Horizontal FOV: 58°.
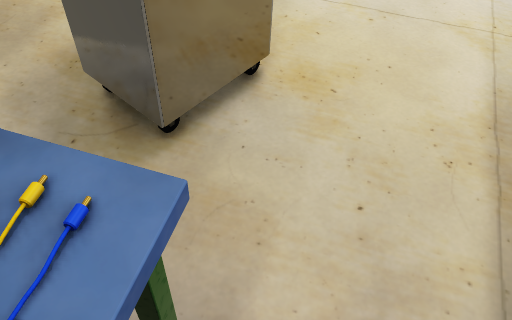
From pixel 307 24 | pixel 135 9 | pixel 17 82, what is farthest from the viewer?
pixel 307 24

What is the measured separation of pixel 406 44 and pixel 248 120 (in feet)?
2.944

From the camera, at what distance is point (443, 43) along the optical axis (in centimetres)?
217.1

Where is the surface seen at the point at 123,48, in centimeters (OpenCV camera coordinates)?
(-41.5, -34.9, 145.4)

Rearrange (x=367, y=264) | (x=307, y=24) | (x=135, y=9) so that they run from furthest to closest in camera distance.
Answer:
(x=307, y=24), (x=367, y=264), (x=135, y=9)

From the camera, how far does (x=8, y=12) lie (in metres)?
2.218

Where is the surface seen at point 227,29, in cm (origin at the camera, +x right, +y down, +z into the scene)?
(-9.7, -44.6, 158.9)

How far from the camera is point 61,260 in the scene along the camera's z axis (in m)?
0.423

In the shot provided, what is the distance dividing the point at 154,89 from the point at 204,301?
0.667 metres

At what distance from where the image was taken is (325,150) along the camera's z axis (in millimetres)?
1709

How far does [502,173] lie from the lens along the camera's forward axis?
1665 mm

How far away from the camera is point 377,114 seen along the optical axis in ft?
6.046

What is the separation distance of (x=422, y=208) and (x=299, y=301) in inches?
21.44

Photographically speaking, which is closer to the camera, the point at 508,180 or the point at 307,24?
the point at 508,180

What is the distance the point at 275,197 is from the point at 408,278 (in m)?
0.484

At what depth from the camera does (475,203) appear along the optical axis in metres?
1.574

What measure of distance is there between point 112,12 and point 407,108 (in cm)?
117.1

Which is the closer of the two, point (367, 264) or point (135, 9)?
point (135, 9)

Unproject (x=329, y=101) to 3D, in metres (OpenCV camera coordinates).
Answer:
(0.298, -0.237, 1.883)

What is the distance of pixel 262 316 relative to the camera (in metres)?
1.295

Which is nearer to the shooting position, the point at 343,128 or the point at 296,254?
the point at 296,254

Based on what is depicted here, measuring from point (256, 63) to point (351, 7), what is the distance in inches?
28.34

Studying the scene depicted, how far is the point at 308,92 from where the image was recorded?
1915 millimetres
